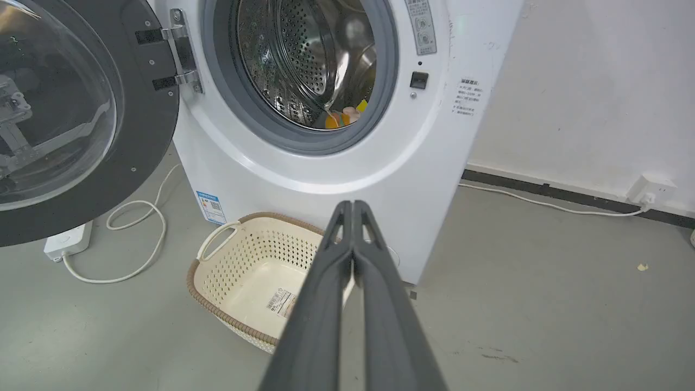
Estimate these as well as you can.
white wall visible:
Yes.
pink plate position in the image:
Pink plate not visible.
